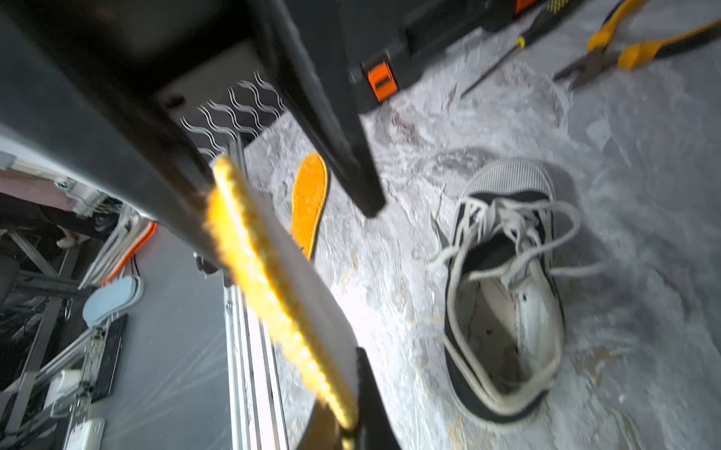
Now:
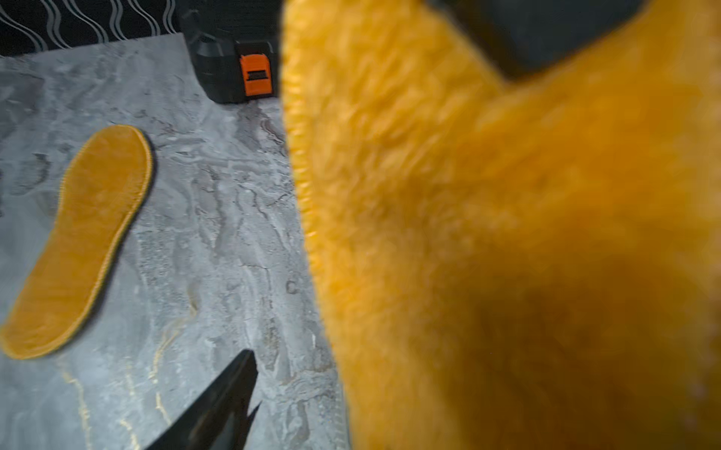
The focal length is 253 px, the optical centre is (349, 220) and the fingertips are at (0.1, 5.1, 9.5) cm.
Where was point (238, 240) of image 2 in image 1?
[378, 220]
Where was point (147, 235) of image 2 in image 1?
[328, 221]
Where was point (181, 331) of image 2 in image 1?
[348, 280]
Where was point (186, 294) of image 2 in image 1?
[350, 257]
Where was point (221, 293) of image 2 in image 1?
[369, 257]
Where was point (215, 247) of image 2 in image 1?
[364, 226]
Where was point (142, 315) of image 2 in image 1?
[330, 268]
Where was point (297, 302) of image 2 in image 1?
[420, 266]
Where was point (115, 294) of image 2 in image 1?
[318, 255]
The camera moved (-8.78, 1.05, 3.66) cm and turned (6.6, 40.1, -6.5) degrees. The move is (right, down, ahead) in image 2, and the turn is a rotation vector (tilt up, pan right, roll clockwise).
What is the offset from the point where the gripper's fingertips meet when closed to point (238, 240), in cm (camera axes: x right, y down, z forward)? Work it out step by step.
Same point in image 1: (378, 220)
Lens distortion: small
Corrected for the turn = (378, 220) rotated by (-6.6, -40.1, 6.5) degrees = (179, 246)
Parallax in x = 179 − 238 = -59 px
Pixels from centre = 179 − 349 = -170 px
Depth = (focal length × move right − pixels from centre × move ahead) ÷ parallax = (253 × (-8.78) − (-170) × 3.66) ÷ (-59) = (-2221.34 − (-622.2)) ÷ (-59) = -1599.14 ÷ (-59) = 27.1 cm
Right of the camera = (x − centre x) × depth ÷ focal length = (238 − 349) × 27.1 ÷ 253 = -11.9 cm
Down from the camera = (y − centre y) × depth ÷ focal length = (240 − 220) × 27.1 ÷ 253 = 2.1 cm
Offset = (right, down, depth) − fingertips = (-11.9, 2.1, 27.1) − (0.1, 5.1, 9.5) = (-12.0, -3.0, 17.6) cm
Between the fingers? no
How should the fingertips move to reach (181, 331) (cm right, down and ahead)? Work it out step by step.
Same point in image 1: (348, 280)
Lens distortion: small
Corrected for the turn = (348, 280) rotated by (-6.6, -40.1, 6.5) degrees = (116, 325)
Parallax in x = 116 − 181 = -65 px
Pixels from centre = 116 − 349 = -233 px
Depth = (focal length × move right − pixels from centre × move ahead) ÷ parallax = (253 × (-8.78) − (-233) × 3.66) ÷ (-65) = (-2221.34 − (-852.78)) ÷ (-65) = -1368.56 ÷ (-65) = 21.1 cm
Right of the camera ≈ -14.0 cm
Down from the camera ≈ 8.7 cm
Offset = (right, down, depth) − fingertips = (-14.0, 8.7, 21.1) − (0.1, 5.1, 9.5) = (-14.1, 3.6, 11.6) cm
Between the fingers? no
